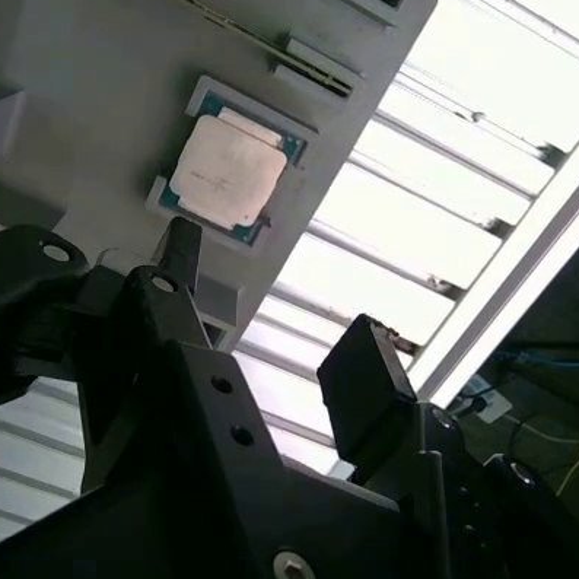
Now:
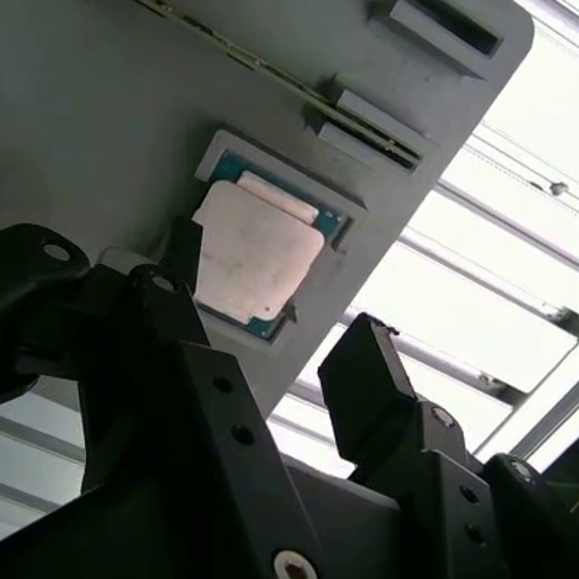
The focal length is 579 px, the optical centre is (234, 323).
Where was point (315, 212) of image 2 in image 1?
[279, 137]
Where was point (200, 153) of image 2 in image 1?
[188, 95]
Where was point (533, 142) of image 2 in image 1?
[449, 77]
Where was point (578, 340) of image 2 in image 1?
[502, 242]
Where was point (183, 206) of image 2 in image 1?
[176, 137]
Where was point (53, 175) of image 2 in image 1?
[78, 118]
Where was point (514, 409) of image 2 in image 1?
[456, 303]
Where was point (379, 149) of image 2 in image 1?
[321, 84]
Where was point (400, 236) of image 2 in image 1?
[348, 158]
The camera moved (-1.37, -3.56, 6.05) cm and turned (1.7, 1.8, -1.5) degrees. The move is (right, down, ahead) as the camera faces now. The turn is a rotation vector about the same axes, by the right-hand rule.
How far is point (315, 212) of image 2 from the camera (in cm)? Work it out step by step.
Match in image 1: (279, 137)
Lens distortion: small
With the camera's turn undone = (279, 137) rotated by (-1.7, -1.8, 1.5) degrees = (265, 157)
Disparity in y = 157 - 212 = -55 px
Pixels from centre = 157 - 323 = -166 px
Depth = (focal length × move down - pixels from centre × move ahead) / disparity = (579 × (-3.56) - (-166) × 6.05) / (-55) = (-2061.24 - (-1004.3)) / (-55) = -1056.94 / (-55) = 19.2 cm
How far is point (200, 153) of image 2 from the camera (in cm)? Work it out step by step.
Match in image 1: (188, 95)
Lens distortion: small
With the camera's turn undone = (188, 95) rotated by (-1.7, -1.8, 1.5) degrees = (176, 113)
Disparity in y = 113 - 153 = -40 px
Pixels from centre = 113 - 323 = -210 px
Depth = (focal length × move down - pixels from centre × move ahead) / disparity = (579 × (-3.56) - (-210) × 6.05) / (-40) = (-2061.24 - (-1270.5)) / (-40) = -790.74 / (-40) = 19.8 cm
